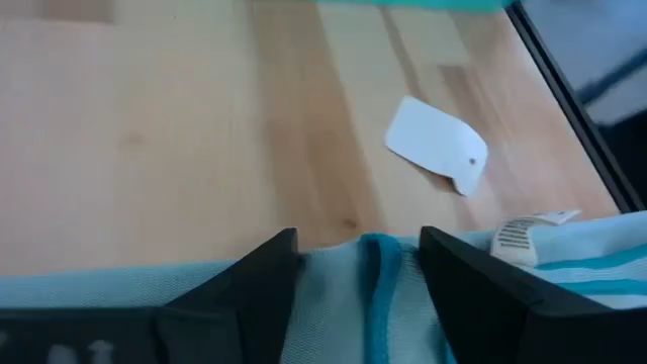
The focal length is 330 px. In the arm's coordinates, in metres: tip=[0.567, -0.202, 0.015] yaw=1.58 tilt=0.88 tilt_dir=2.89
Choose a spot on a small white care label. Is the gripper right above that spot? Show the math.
Small white care label: pixel (513, 246)
Where the gripper would land: (355, 243)
Offset right in the image ≈ 0.062 m
Offset up in the image ≈ 0.003 m
Image right, in the arm's axes = (cos(yaw), sin(yaw)) = (cos(1.58), sin(1.58)) = (-0.009, 1.000)
Image up, in the arm's axes = (-sin(yaw), cos(yaw)) = (-1.000, -0.009)
Move = offset right × image right + offset up × image up = 0.062 × (-0.009, 1.000) + 0.003 × (-1.000, -0.009) = (-0.004, 0.062) m
Goal = tip + move = (0.567, -0.202) + (-0.004, 0.062) = (0.563, -0.140) m
Distance to move = √((-0.004)² + 0.062²) = 0.062 m
Lined up (within 0.02 m)? 0.062 ≥ 0.02, so no
